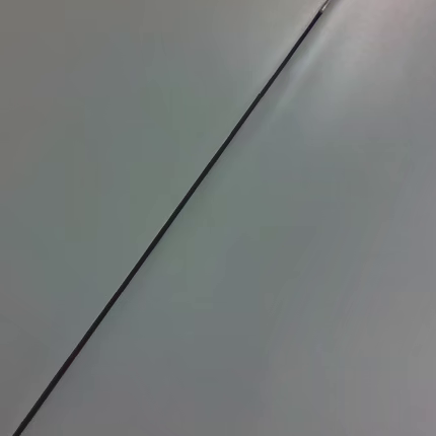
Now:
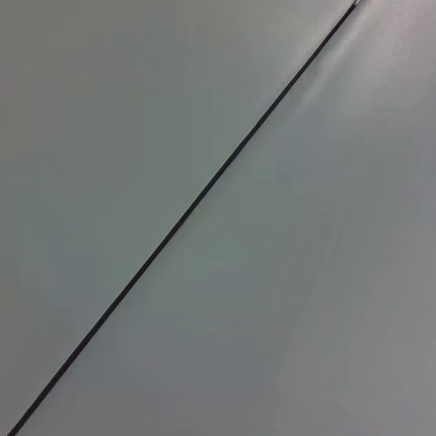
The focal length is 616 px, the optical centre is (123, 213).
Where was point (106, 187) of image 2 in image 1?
[86, 204]
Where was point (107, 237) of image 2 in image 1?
[89, 254]
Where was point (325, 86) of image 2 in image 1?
[297, 93]
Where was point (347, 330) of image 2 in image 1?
[332, 332]
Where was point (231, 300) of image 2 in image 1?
[216, 310]
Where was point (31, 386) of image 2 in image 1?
[20, 409]
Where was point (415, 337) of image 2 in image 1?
[400, 335]
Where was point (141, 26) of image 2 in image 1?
[112, 44]
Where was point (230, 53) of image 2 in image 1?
[202, 65]
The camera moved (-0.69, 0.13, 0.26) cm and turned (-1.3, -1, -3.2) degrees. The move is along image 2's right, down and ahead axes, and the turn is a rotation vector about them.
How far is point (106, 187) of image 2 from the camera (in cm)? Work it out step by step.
Match in image 1: (86, 204)
Lens distortion: small
Corrected for the turn = (86, 204) rotated by (1.3, 1, 3.2) degrees = (98, 188)
Shift in x = 98 - 106 = -8 px, too small to triangulate
Depth by eye ≈ 45.7 cm
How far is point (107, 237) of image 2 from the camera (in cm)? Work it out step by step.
Match in image 1: (89, 254)
Lens distortion: small
Corrected for the turn = (89, 254) rotated by (1.3, 1, 3.2) degrees = (98, 238)
Shift in x = 98 - 107 = -9 px, too small to triangulate
Depth by eye ≈ 44.3 cm
